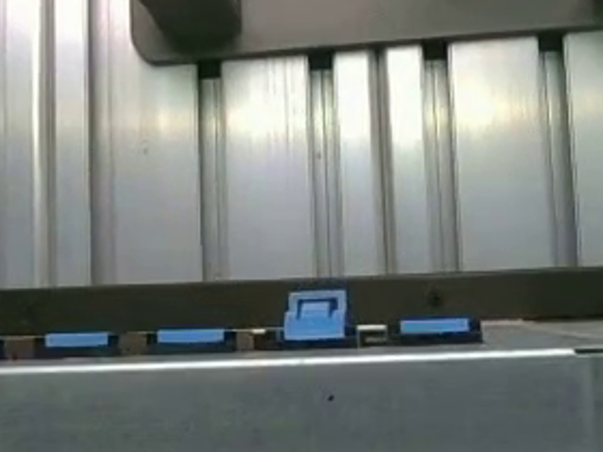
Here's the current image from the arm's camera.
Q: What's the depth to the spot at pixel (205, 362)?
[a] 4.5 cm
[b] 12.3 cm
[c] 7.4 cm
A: b
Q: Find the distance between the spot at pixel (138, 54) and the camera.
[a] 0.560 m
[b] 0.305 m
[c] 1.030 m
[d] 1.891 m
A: b
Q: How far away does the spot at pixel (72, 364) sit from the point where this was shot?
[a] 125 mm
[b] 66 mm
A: a
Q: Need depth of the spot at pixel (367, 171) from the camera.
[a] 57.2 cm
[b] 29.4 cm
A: b
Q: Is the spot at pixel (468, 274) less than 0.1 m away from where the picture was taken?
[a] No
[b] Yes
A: a
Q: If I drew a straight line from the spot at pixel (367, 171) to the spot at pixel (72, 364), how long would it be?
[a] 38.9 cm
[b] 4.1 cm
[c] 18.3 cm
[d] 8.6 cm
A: c
